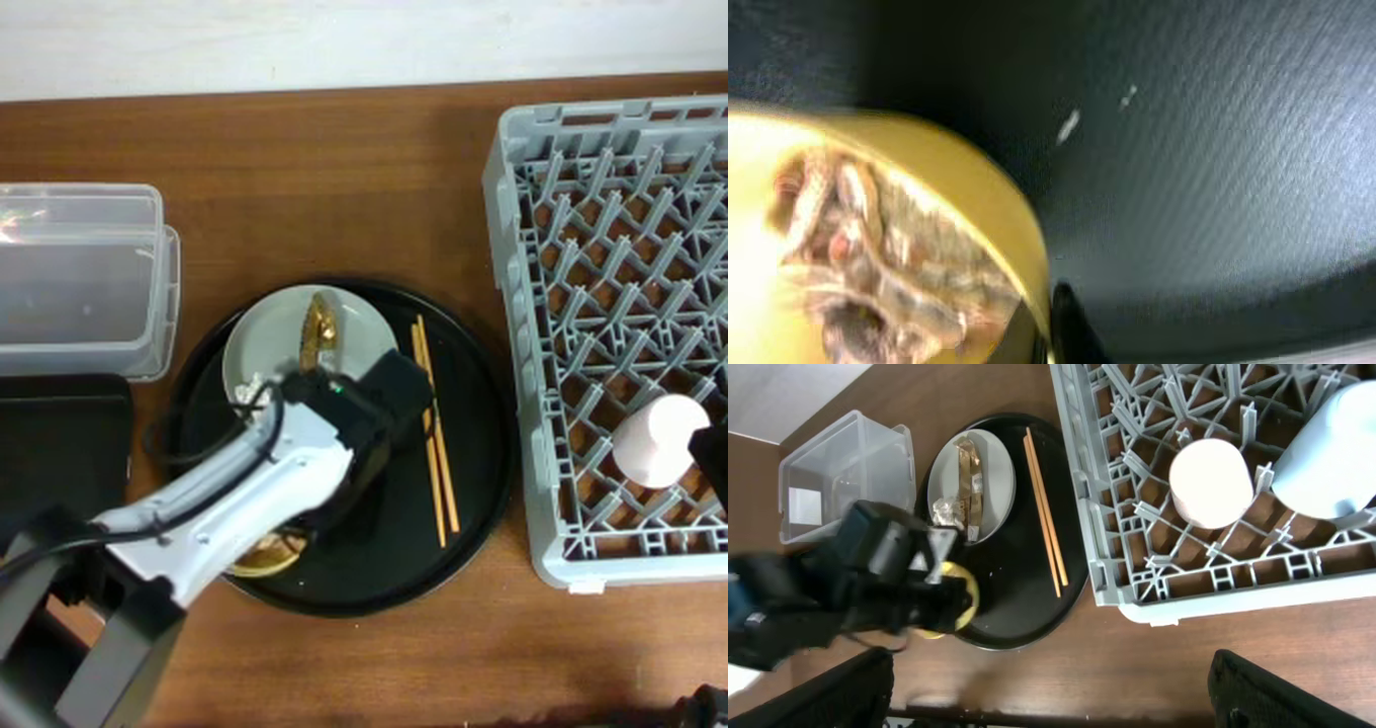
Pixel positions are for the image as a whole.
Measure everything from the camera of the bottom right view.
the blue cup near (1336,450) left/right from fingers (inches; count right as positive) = 8
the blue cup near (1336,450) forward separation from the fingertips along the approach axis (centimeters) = 18
